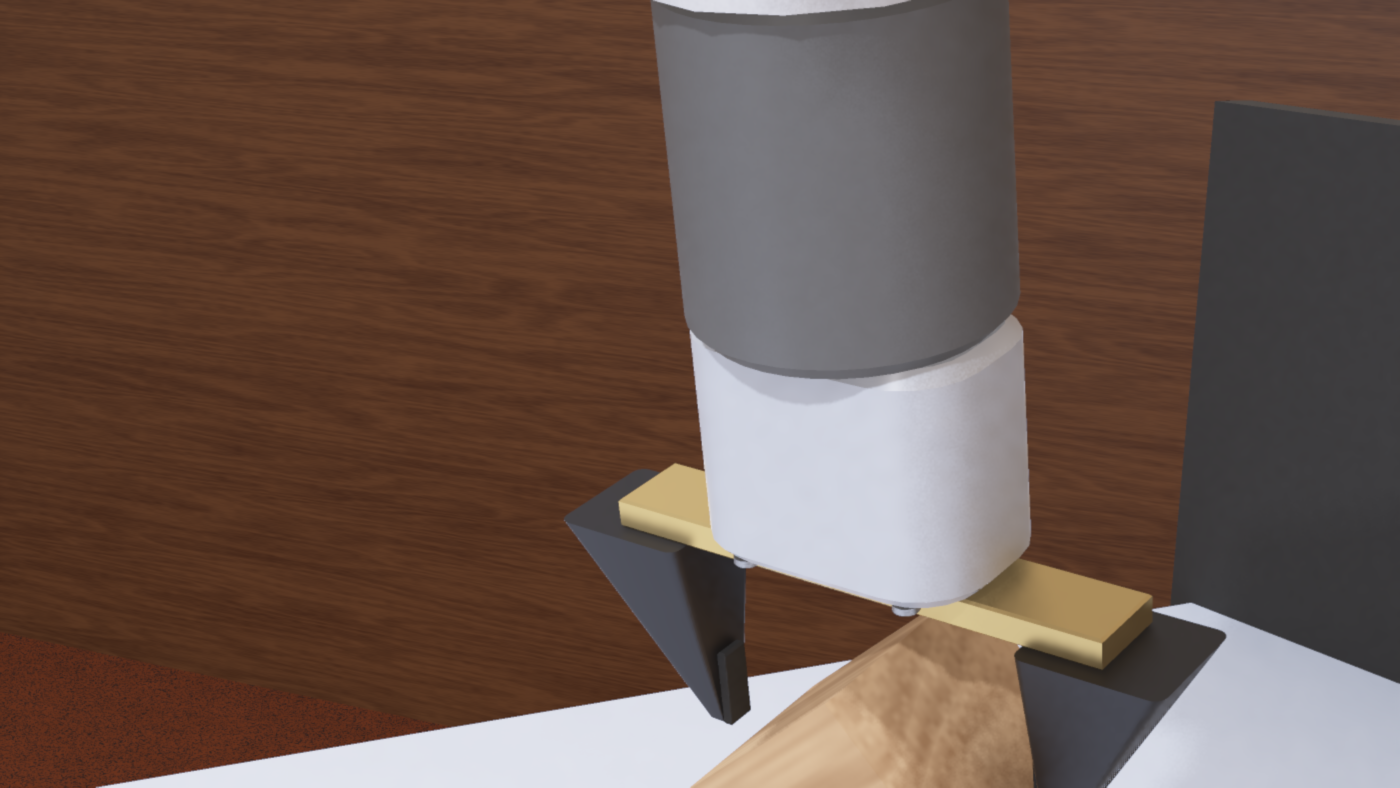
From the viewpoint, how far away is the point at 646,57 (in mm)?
3038

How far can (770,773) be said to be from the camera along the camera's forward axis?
41.8 centimetres

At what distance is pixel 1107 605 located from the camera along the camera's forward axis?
1.269ft

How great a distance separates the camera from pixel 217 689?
3.466m

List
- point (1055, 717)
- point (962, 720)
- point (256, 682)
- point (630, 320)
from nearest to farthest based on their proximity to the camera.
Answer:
point (1055, 717) → point (962, 720) → point (630, 320) → point (256, 682)

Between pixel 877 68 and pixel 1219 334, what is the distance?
2.031 ft

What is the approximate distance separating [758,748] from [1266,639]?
1.789 ft

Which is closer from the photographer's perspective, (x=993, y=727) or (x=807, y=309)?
(x=807, y=309)

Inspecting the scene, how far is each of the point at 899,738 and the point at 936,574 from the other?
0.038m

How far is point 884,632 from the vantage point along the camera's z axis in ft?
9.975

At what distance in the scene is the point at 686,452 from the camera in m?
3.116

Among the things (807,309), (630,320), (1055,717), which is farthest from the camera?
(630,320)

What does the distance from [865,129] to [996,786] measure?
130mm

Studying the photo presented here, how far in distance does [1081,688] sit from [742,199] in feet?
0.322

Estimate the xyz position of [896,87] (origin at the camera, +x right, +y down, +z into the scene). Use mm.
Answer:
(30, -46, 349)

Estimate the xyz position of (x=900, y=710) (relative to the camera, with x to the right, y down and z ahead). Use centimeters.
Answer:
(3.6, 5.6, 41.0)

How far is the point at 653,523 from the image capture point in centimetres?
43.4

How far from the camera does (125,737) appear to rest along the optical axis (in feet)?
10.690

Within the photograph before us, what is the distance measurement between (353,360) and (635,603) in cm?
290.8

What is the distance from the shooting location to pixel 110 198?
11.295 ft

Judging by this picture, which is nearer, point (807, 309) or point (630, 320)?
point (807, 309)

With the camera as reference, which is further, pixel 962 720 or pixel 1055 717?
pixel 962 720

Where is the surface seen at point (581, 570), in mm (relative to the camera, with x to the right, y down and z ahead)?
(-165, 245, 3216)
